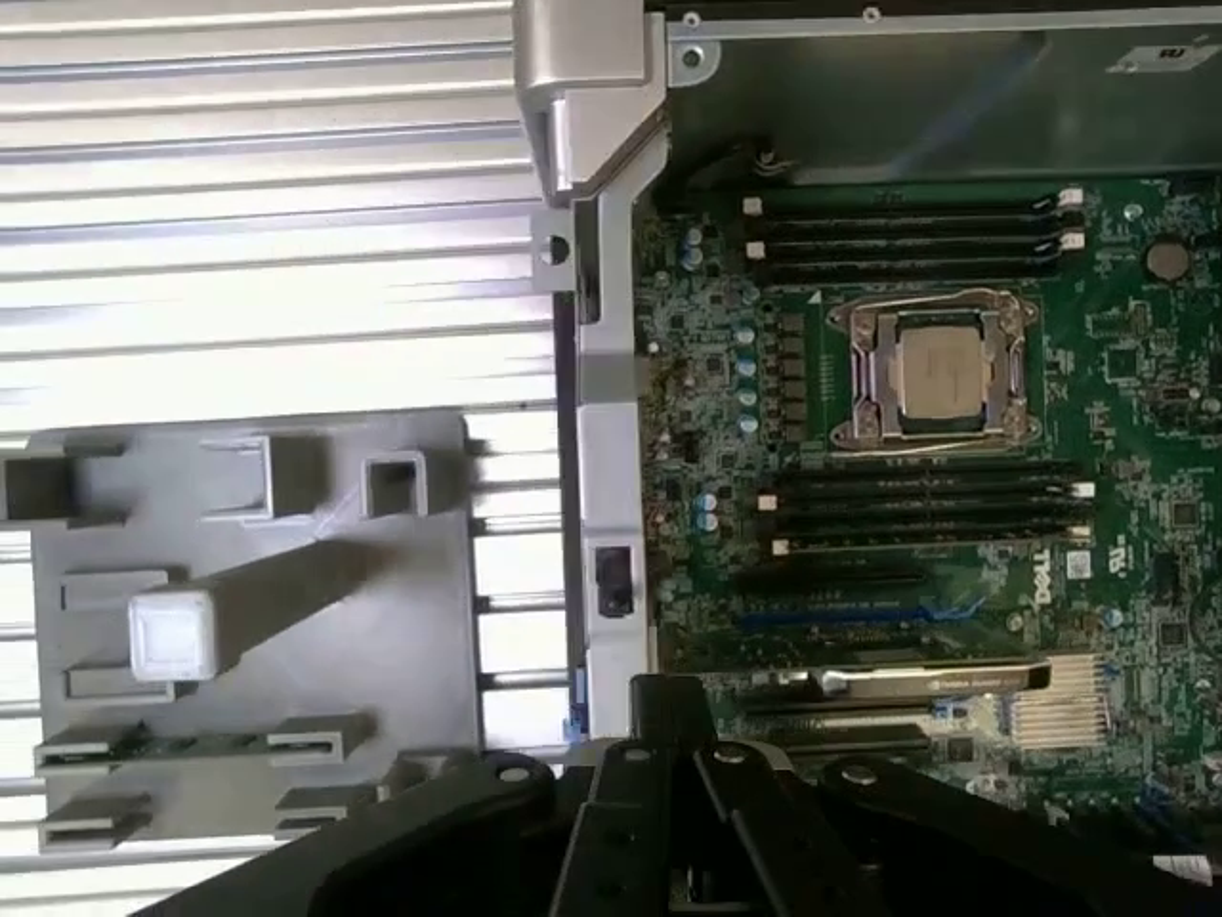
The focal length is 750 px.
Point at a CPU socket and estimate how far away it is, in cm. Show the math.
Position in the image: (940, 362)
Opposite edges: (853, 373), (1025, 370)
Apparent span = sqrt((1025 - 853)^2 + (373 - 370)^2) = 172 px
True span ≈ 8.2 cm
Depth = focal length * true span / apparent span = 750 * 8.2 / 172 = 35.8 cm
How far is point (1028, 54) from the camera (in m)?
0.238
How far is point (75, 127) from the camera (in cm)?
38.0
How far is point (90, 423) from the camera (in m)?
0.378
